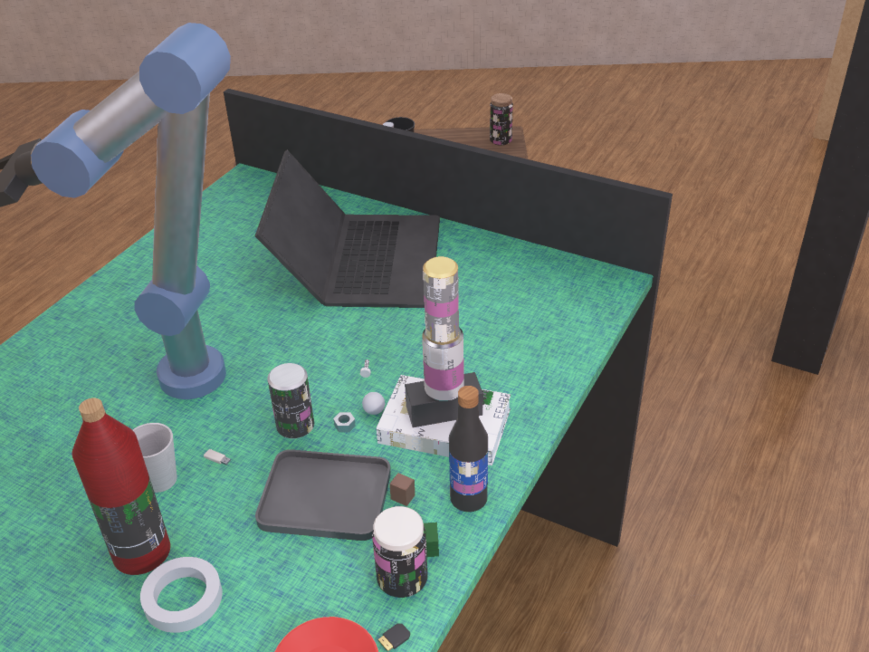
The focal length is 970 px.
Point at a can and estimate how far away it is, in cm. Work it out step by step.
Location: (291, 400)
Edges: (285, 364), (298, 437)
Span in the image = √((298 - 285)² + (437 - 364)²) = 74 px
Actual span ≈ 13.1 cm
Distance from the camera = focal length × actual span / span in the image = 970 × 13.1 / 74 = 171.7 cm
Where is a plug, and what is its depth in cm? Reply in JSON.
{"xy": [216, 457], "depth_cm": 162.7}
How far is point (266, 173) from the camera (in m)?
2.35
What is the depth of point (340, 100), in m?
4.59
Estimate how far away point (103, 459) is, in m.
1.31
